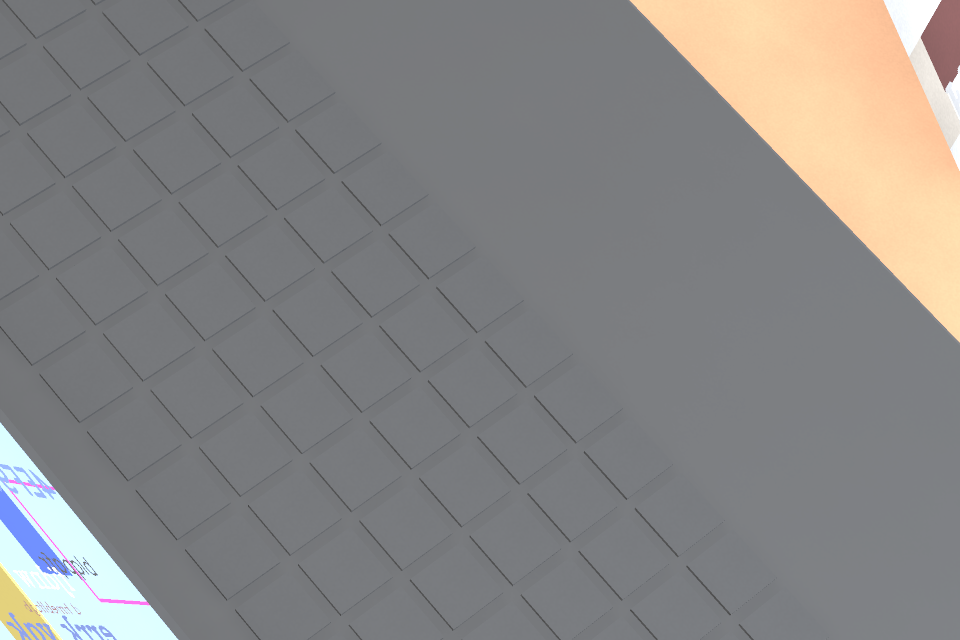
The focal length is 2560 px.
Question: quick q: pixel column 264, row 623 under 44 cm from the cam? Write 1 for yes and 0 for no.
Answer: 0

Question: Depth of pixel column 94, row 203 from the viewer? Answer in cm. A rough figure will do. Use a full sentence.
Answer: The camera depth at pixel column 94, row 203 is 64 cm.

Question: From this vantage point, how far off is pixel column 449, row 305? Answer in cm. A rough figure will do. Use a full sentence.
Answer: Seen from the camera, pixel column 449, row 305 lies at a depth of 65 cm.

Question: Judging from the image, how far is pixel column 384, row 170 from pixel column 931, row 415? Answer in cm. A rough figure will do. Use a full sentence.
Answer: Pixel column 384, row 170 and pixel column 931, row 415 are 15 cm apart.

